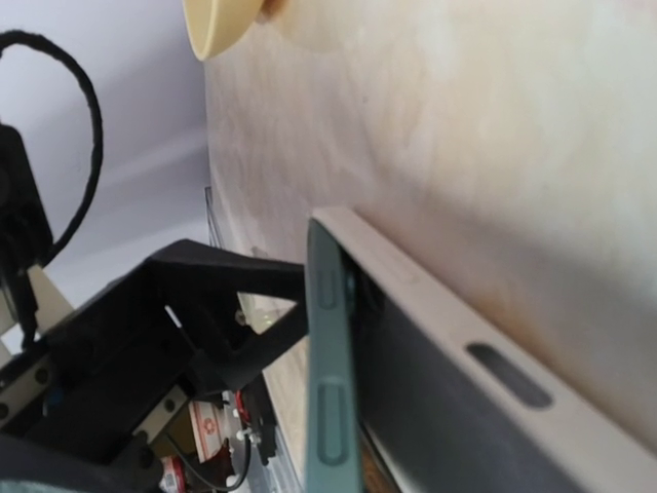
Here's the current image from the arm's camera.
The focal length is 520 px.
- Tell which is farther away: the spot at <116, 169> or the spot at <248, 134>.
- the spot at <116, 169>
- please estimate depth for the spot at <235, 85>
- 32.1 cm
- Estimate, in the real 3D scene, the distance from the spot at <542, 131> to the spot at <167, 314>.
- 17.9 cm
